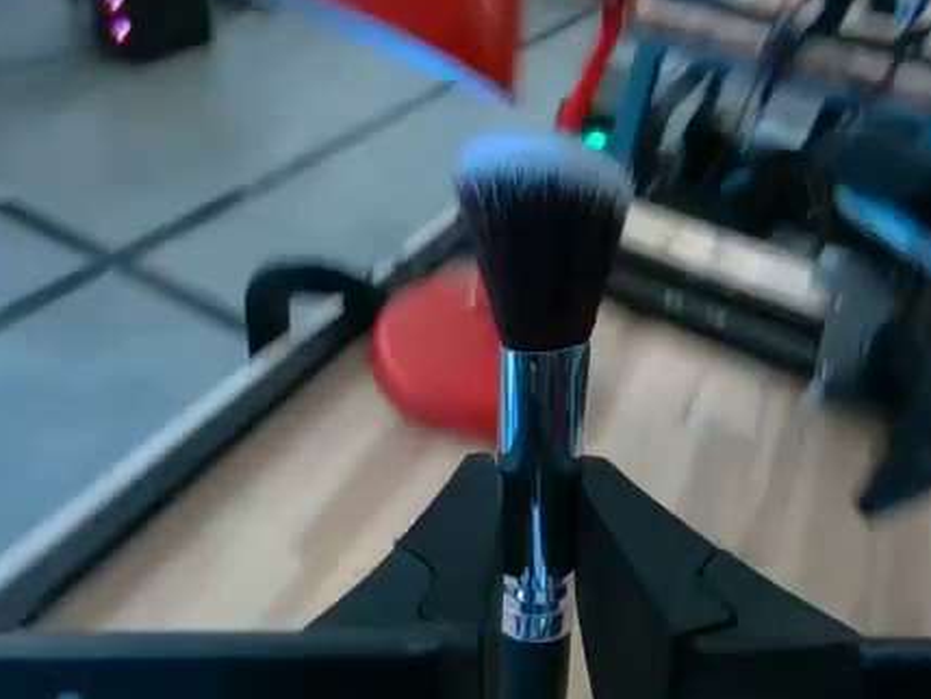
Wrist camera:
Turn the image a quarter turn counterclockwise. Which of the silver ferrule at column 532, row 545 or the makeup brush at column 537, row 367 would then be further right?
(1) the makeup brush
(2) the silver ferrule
2

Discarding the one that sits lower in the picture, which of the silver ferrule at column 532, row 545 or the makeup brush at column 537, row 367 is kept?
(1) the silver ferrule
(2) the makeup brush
2

